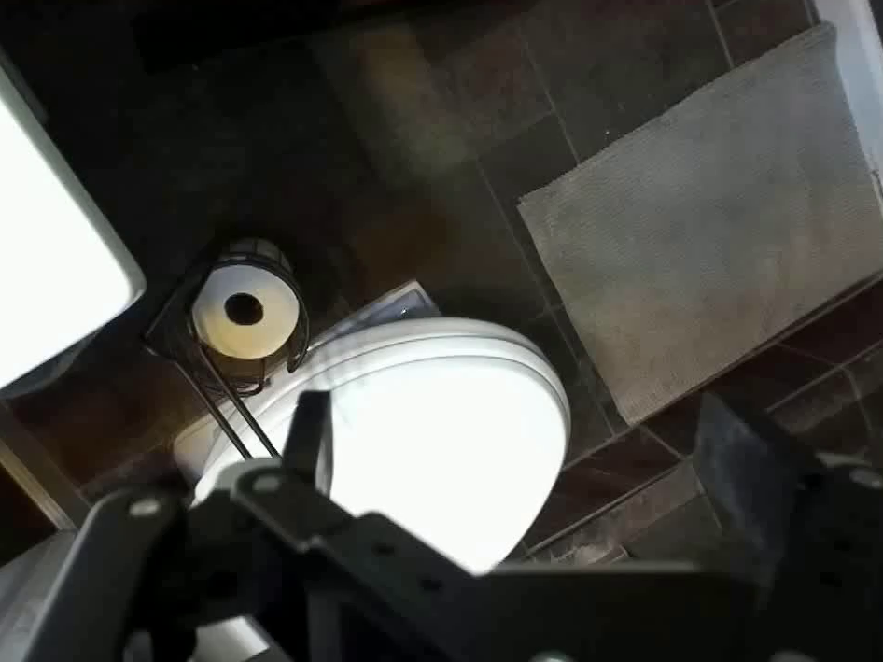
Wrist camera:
### Before the grasp: does the white roll fit within a 20 cm grip aperture? (yes/no)
Yes.

